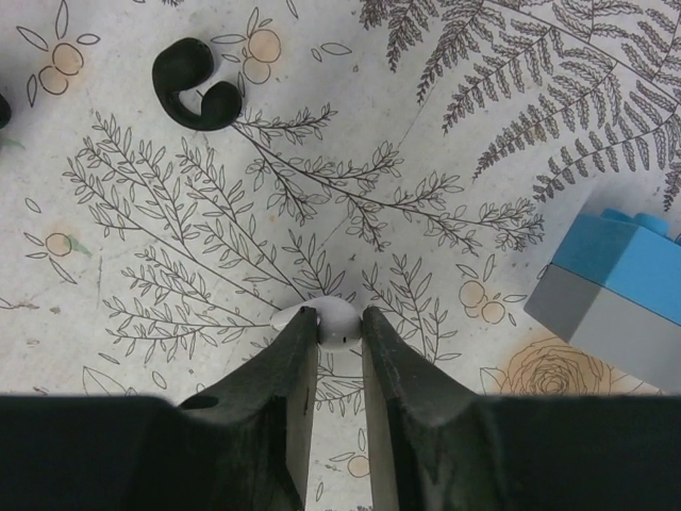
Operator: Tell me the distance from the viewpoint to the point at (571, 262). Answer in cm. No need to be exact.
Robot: Approximately 15cm
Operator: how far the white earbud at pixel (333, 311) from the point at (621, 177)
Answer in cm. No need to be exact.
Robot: Approximately 11cm
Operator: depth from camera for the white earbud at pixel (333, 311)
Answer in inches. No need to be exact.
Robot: Approximately 6in
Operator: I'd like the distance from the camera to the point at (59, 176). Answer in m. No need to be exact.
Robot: Approximately 0.15m
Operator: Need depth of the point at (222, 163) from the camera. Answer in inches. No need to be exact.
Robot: Approximately 6in
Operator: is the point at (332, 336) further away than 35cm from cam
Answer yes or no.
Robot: No
